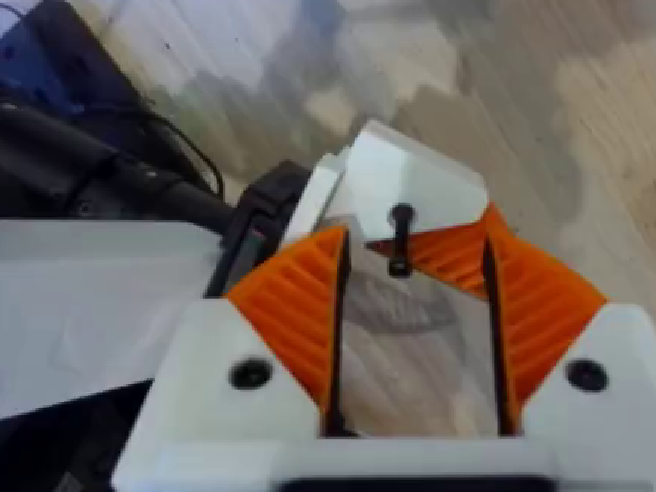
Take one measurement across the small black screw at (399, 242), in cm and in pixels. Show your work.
True span ≈ 2.7 cm
Edges: (399, 277), (401, 204)
Span in pixels = sqrt((401 - 399)^2 + (277 - 204)^2) = 73 px
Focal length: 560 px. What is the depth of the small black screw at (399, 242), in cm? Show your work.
Depth = focal length * true span / span in pixels = 560 * 2.7 / 73 = 20.7 cm
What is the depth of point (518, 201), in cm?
37.7
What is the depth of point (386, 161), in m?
0.194
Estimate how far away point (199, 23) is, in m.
0.359
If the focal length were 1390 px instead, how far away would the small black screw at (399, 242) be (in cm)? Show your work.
Depth = focal length * true span / span in pixels = 1390 * 2.7 / 73 = 51.4 cm
